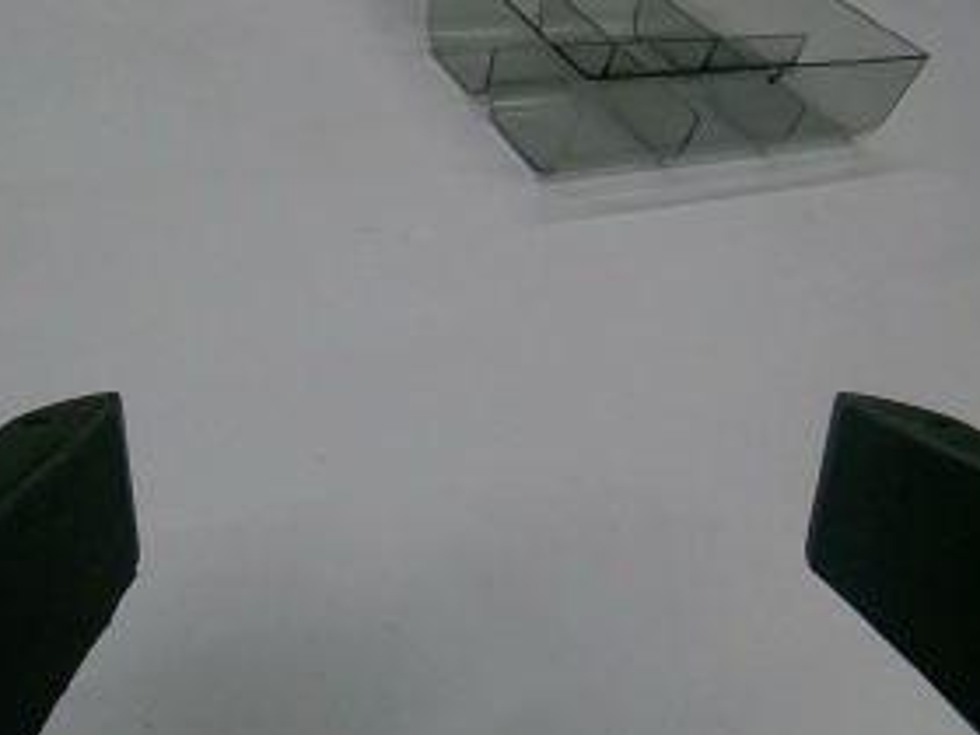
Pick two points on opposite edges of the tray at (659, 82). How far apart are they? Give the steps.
Real size ≈ 19.4 cm
Edge pixels: (463, 89), (908, 89)
Apparent size = 908 - 463 = 445 px
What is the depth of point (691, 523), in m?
0.20
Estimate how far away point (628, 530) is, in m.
0.19
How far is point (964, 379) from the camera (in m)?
0.26
